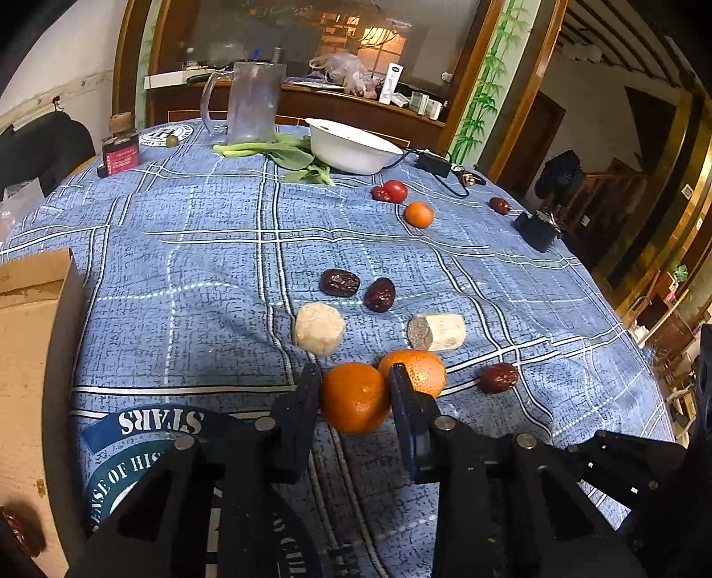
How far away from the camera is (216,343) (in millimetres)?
140

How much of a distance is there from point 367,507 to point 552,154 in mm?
5377

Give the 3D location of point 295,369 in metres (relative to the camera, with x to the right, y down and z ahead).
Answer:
(-0.032, 0.038, 0.143)

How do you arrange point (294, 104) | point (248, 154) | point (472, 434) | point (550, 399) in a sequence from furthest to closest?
point (294, 104) → point (248, 154) → point (550, 399) → point (472, 434)

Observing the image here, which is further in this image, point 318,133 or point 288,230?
point 318,133

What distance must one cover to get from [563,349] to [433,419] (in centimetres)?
22.1

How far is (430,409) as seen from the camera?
8.6 centimetres

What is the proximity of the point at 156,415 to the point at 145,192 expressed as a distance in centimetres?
22.9

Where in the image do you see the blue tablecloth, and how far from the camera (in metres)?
[200,267], 0.157 metres

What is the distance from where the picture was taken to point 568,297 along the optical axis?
30.7 centimetres

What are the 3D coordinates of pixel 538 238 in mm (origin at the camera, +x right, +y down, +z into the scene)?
(311, -103, 382)

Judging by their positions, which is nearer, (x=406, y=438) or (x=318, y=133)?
(x=406, y=438)

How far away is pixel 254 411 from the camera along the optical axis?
120 millimetres

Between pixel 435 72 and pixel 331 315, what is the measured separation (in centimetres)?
114.3

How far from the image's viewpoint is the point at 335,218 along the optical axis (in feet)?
0.862

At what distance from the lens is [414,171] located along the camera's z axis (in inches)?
17.93

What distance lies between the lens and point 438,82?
79.5cm

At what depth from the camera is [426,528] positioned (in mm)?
94
